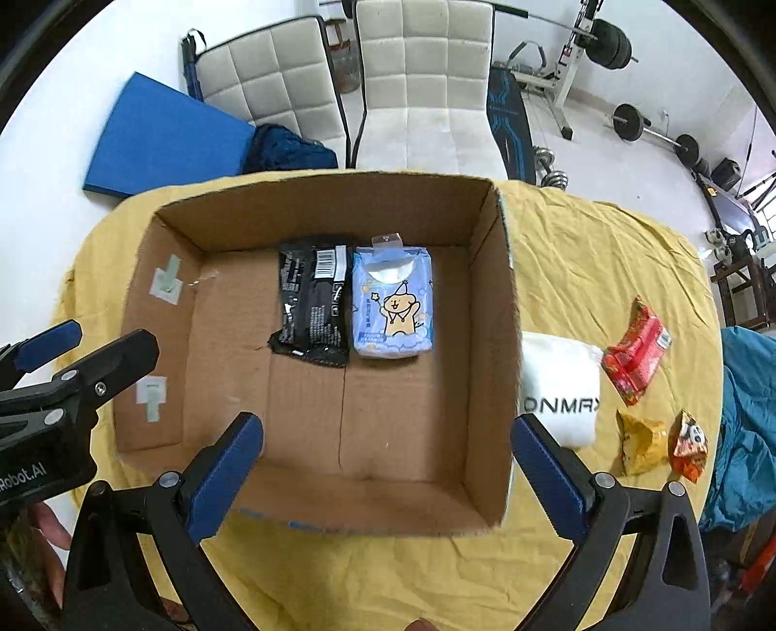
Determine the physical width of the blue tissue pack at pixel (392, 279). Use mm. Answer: It's about 69 mm across.
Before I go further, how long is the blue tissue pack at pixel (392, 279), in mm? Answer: It measures roughly 99 mm.
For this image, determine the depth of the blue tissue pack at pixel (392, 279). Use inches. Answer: Looks like 10.5 in.
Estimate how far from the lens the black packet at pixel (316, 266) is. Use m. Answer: Roughly 0.288 m.
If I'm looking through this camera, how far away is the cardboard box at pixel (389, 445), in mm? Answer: About 267 mm from the camera.
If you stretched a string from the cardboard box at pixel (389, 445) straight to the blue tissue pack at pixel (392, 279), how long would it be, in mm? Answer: They're about 154 mm apart.
